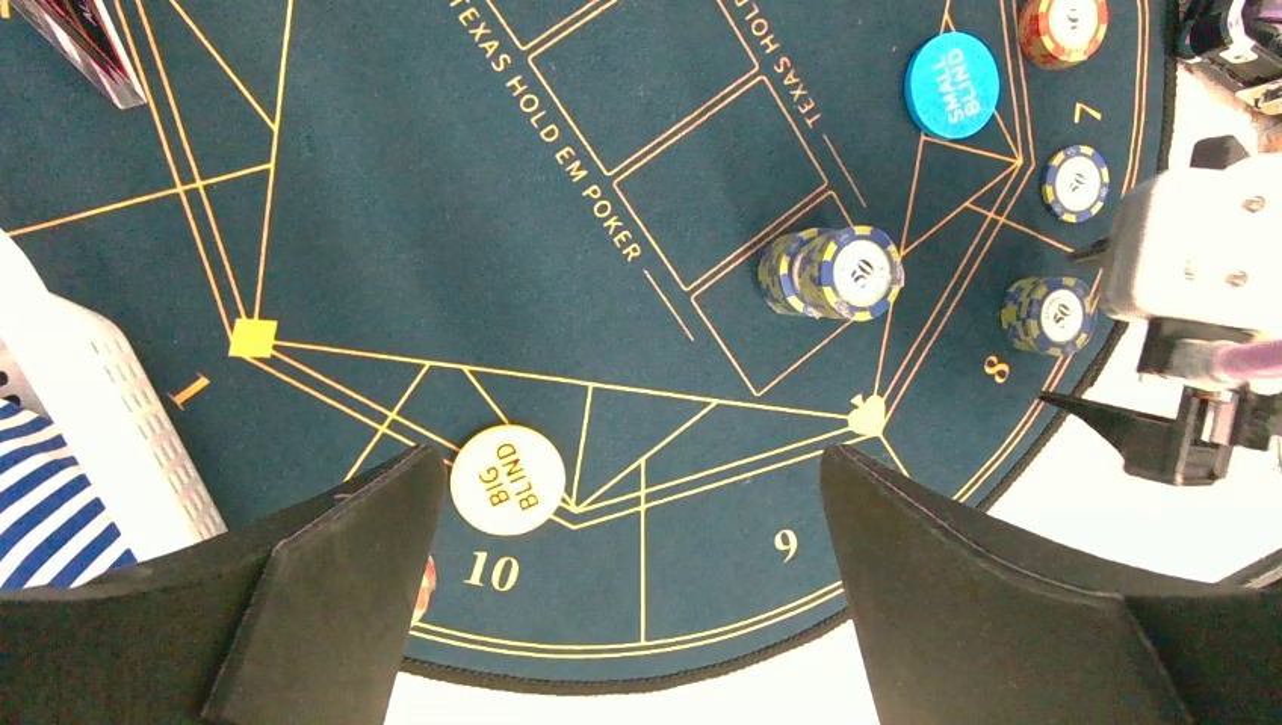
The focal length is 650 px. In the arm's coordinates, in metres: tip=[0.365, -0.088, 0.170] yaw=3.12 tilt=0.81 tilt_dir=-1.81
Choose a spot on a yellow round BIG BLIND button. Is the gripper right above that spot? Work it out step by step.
Yellow round BIG BLIND button: at (510, 467)
Where the gripper would land: (563, 381)
Gap right in the picture: about -0.024 m
Gap up in the picture: about -0.038 m
Picture right, in the arm's axes = (cos(yaw), sin(yaw)) = (cos(3.12), sin(3.12)) = (-1.000, 0.022)
Picture up, in the arm's axes = (-sin(yaw), cos(yaw)) = (-0.022, -1.000)
Move = gap right * picture right + gap up * picture up = -0.024 * (-1.000, 0.022) + (-0.038) * (-0.022, -1.000) = (0.025, 0.037) m
Goal = tip + move = (0.365, -0.088) + (0.025, 0.037) = (0.390, -0.051) m
Distance to move = sqrt(0.025^2 + 0.037^2) = 0.045 m
Lined up (within 0.02 m)? 0.045 >= 0.02, so no
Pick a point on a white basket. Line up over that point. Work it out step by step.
White basket: at (68, 361)
Where the gripper would land: (563, 381)
Gap right in the picture: about -0.140 m
Gap up in the picture: about 0.019 m
Picture right, in the arm's axes = (cos(yaw), sin(yaw)) = (cos(3.12), sin(3.12)) = (-1.000, 0.022)
Picture up, in the arm's axes = (-sin(yaw), cos(yaw)) = (-0.022, -1.000)
Move = gap right * picture right + gap up * picture up = -0.140 * (-1.000, 0.022) + 0.019 * (-0.022, -1.000) = (0.140, -0.022) m
Goal = tip + move = (0.365, -0.088) + (0.140, -0.022) = (0.505, -0.110) m
Distance to move = sqrt(0.140^2 + (-0.022)^2) = 0.142 m
Already lined up (within 0.02 m)? 0.142 >= 0.02, so no
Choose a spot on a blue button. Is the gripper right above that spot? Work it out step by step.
Blue button: at (954, 79)
Where the gripper would land: (563, 381)
Gap right in the picture: about 0.191 m
Gap up in the picture: about 0.147 m
Picture right, in the arm's axes = (cos(yaw), sin(yaw)) = (cos(3.12), sin(3.12)) = (-1.000, 0.022)
Picture up, in the arm's axes = (-sin(yaw), cos(yaw)) = (-0.022, -1.000)
Move = gap right * picture right + gap up * picture up = 0.191 * (-1.000, 0.022) + 0.147 * (-0.022, -1.000) = (-0.194, -0.143) m
Goal = tip + move = (0.365, -0.088) + (-0.194, -0.143) = (0.171, -0.231) m
Distance to move = sqrt((-0.194)^2 + (-0.143)^2) = 0.241 m
Lined up (within 0.02 m)? 0.241 >= 0.02, so no
